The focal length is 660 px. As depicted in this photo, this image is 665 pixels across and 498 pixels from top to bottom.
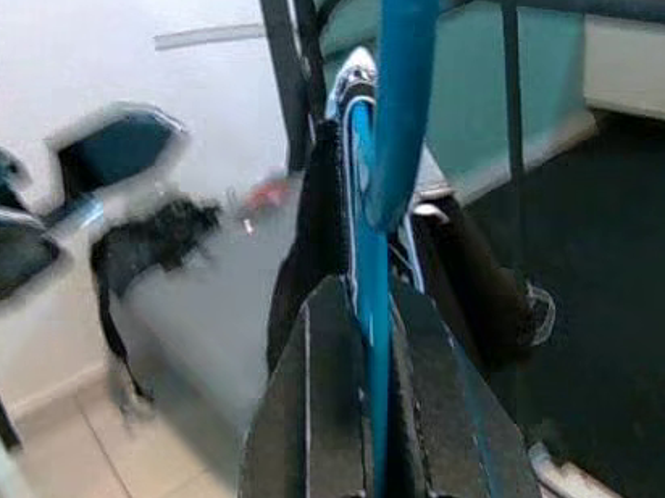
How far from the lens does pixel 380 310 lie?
3.30 inches

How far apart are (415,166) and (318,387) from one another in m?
0.028

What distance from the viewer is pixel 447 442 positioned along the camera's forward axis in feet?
0.234

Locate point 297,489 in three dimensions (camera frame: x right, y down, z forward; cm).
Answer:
(-0.4, 2.4, 6.8)

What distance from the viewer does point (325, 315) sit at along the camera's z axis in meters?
0.085

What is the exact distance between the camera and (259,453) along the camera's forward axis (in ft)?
0.236

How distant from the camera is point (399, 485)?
7.2 cm

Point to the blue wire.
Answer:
(375, 239)

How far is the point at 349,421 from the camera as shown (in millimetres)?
72

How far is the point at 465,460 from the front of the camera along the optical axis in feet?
0.230

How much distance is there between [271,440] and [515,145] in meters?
0.755

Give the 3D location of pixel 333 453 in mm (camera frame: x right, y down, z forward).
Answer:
(0, 21, 69)

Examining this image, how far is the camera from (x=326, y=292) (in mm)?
89

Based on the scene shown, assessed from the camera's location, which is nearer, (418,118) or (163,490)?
(418,118)

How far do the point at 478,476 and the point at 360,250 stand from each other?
0.096 ft
